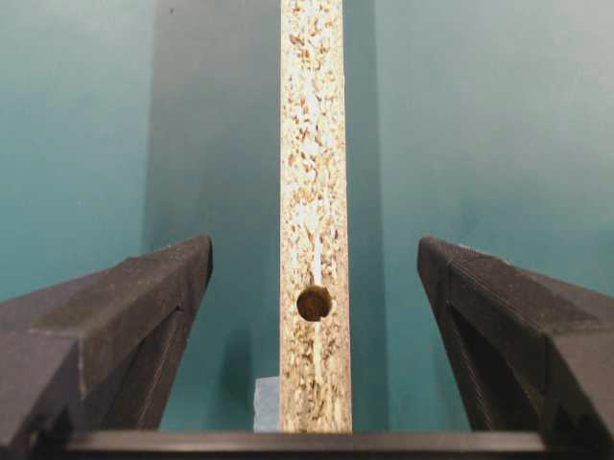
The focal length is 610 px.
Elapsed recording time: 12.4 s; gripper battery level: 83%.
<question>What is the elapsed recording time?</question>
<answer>12.4 s</answer>
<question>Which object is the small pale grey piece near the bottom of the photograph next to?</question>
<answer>The small pale grey piece is next to the long strip of speckled, tan particle board.</answer>
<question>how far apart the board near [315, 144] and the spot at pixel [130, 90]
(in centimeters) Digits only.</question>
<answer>8.5</answer>
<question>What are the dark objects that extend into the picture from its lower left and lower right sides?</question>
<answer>They are the two fingers of the gripper.</answer>
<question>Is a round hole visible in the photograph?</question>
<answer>Yes, one is visible.</answer>
